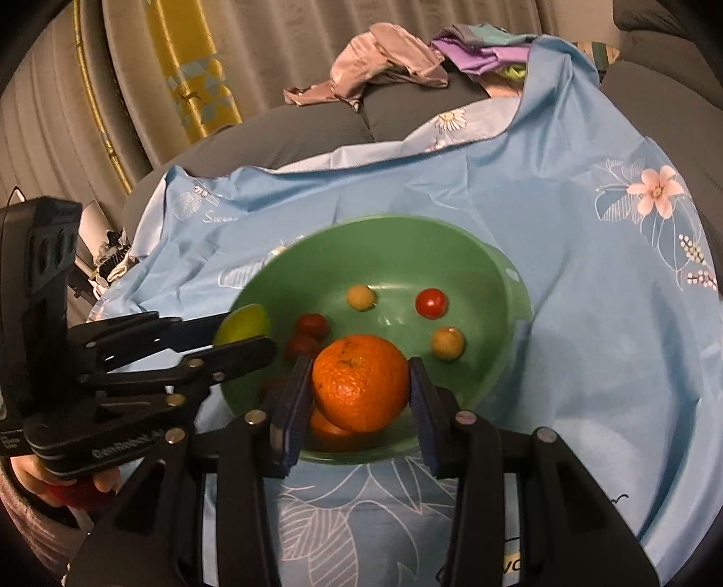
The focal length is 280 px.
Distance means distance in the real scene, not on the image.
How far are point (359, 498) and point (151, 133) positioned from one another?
125.2 cm

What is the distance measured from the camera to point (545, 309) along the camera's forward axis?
0.203 metres

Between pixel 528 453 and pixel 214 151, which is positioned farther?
pixel 214 151

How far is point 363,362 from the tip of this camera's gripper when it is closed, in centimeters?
3.0

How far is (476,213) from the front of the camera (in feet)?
1.143

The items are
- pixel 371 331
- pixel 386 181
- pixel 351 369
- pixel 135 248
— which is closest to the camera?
pixel 351 369

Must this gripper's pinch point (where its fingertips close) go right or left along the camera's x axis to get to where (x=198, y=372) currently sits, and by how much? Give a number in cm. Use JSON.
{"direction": "left", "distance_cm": 7.2}

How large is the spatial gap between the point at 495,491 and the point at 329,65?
1.081 metres

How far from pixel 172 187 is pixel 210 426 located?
599mm

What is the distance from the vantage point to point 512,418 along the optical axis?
159 millimetres

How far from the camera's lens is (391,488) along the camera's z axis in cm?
14.9

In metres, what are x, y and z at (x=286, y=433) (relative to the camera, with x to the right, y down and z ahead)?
(-0.022, 0.041, 0.072)

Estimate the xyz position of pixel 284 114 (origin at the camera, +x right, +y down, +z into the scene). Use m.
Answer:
(-0.177, -0.411, 0.511)

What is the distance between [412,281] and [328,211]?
0.242 meters

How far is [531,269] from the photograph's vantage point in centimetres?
25.5

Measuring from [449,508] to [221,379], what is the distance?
0.501ft

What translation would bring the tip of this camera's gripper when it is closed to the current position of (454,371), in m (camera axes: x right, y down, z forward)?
(0.069, 0.022, 0.069)

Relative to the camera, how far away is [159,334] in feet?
0.447

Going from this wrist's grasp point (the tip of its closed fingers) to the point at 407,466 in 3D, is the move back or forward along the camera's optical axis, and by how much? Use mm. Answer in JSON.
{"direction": "forward", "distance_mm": 29}

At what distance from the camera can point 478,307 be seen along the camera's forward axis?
0.204 m

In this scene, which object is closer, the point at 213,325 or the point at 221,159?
the point at 213,325

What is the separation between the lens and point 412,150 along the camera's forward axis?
0.460m

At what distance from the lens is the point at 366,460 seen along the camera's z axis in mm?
106

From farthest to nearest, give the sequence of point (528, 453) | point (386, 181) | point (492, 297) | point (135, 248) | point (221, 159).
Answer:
1. point (135, 248)
2. point (221, 159)
3. point (386, 181)
4. point (492, 297)
5. point (528, 453)

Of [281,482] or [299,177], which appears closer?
[281,482]

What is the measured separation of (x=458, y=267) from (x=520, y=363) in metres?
0.092

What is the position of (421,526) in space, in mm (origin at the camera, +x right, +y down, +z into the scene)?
(36, 143, 124)
